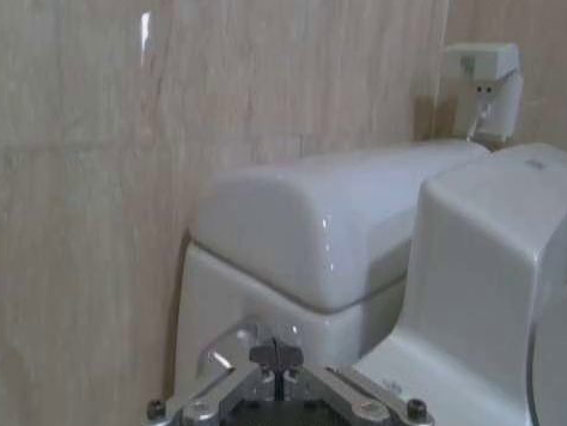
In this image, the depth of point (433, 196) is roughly 23.5 cm.
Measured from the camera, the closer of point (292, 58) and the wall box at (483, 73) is point (292, 58).
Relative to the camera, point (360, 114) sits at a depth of 58.0 cm.
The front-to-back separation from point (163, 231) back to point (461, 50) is 34.0 cm.
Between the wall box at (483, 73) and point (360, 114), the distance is 23.2 cm.
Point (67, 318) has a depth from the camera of 26.6 cm.
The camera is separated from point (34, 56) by 23.7 cm.
